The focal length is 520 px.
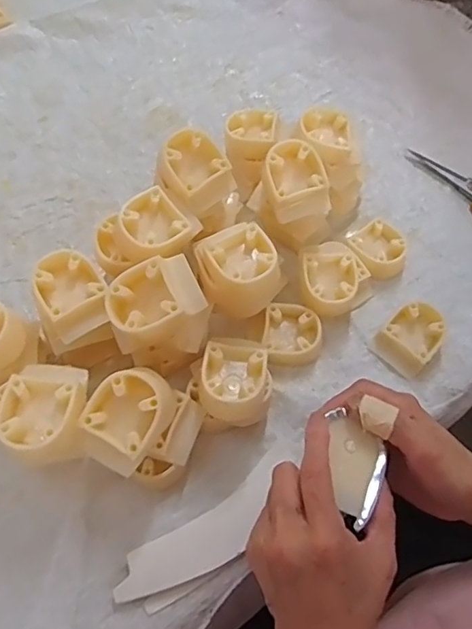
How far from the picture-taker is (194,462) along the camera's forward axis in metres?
0.40

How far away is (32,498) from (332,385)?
23.9 centimetres

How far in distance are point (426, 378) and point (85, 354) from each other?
28.2 centimetres

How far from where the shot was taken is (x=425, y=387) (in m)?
0.43

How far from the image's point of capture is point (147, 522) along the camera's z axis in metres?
0.38

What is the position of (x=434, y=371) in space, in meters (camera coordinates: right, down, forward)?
(0.168, 0.048, 0.439)

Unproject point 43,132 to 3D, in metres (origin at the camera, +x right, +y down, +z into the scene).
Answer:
(-0.202, -0.191, 0.542)

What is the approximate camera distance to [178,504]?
1.266 feet

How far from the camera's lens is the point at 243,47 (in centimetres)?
60.6

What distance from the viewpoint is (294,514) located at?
1.017ft

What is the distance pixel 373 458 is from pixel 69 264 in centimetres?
24.8

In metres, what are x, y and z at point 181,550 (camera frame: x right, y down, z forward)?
(-0.037, 0.163, 0.372)

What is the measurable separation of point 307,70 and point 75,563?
21.43 inches

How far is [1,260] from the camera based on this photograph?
0.47 meters

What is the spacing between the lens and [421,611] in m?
0.35

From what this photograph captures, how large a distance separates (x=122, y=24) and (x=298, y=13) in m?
0.22

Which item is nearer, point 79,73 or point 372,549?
point 372,549

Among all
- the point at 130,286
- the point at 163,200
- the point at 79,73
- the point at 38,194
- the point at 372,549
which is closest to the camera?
the point at 372,549

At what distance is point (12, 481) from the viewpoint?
38.7 centimetres

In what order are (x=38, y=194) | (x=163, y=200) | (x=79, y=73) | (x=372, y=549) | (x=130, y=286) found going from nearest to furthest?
(x=372, y=549) → (x=130, y=286) → (x=163, y=200) → (x=38, y=194) → (x=79, y=73)

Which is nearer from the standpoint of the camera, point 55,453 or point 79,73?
point 55,453
